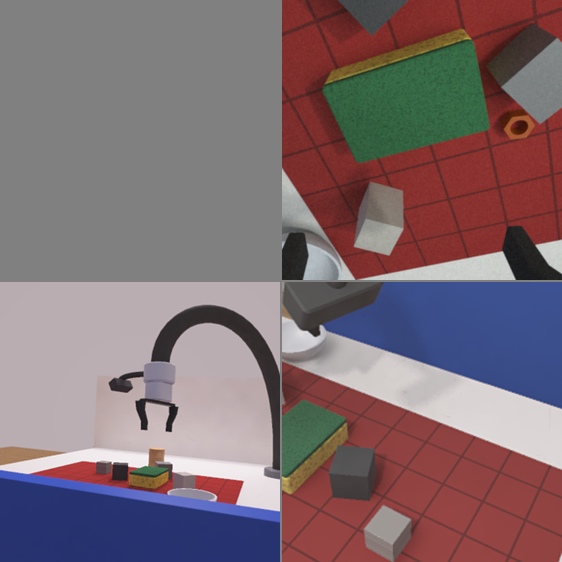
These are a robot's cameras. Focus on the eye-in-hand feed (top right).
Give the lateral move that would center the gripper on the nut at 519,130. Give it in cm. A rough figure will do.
Right: 10 centimeters

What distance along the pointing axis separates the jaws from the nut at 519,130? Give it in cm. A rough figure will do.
11 centimeters

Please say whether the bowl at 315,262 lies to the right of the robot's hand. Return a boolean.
False

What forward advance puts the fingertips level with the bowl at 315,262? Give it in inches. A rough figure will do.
5 inches

